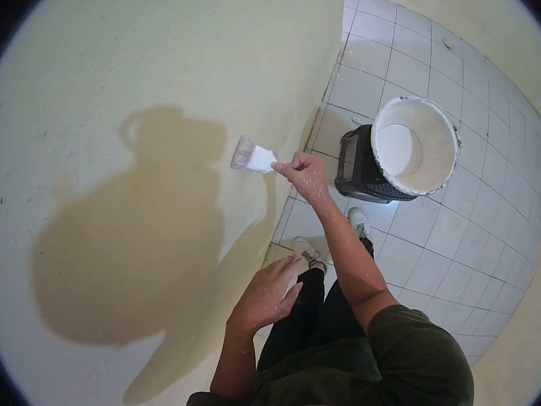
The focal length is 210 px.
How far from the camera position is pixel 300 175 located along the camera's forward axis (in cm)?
38.8

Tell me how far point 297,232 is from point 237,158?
0.916 metres

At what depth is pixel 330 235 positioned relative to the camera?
0.397 metres

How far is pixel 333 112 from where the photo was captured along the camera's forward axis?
3.535 ft

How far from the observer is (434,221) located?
0.996 meters

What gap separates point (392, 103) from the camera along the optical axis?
45.7 cm

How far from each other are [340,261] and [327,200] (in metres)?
0.125

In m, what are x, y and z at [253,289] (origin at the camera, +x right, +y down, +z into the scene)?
(-0.031, 0.151, 0.344)

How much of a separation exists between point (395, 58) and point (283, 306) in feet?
4.714

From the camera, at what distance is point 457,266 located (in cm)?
95.1

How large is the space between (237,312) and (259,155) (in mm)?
287

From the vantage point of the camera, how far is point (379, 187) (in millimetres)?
685

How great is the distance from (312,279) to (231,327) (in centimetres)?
76.1

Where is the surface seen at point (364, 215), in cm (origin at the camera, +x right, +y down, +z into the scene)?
(52.8, 6.7, 109.2)

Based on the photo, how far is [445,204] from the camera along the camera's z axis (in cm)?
96.3

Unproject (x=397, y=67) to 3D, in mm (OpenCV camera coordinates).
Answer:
(771, -856, 900)

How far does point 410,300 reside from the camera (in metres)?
1.061
